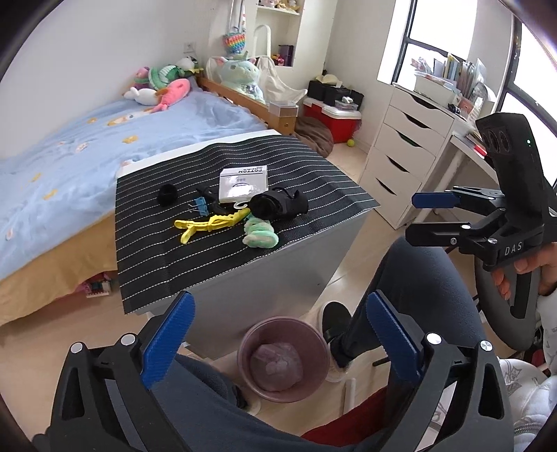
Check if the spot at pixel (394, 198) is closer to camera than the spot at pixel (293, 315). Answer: No.
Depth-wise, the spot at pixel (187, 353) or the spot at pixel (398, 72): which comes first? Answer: spot at pixel (187, 353)
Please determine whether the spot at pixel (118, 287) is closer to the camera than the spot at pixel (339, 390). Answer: No.
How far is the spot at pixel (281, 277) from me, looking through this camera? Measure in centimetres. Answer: 34
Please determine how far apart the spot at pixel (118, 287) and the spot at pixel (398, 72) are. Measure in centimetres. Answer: 234
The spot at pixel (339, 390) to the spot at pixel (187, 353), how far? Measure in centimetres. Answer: 50
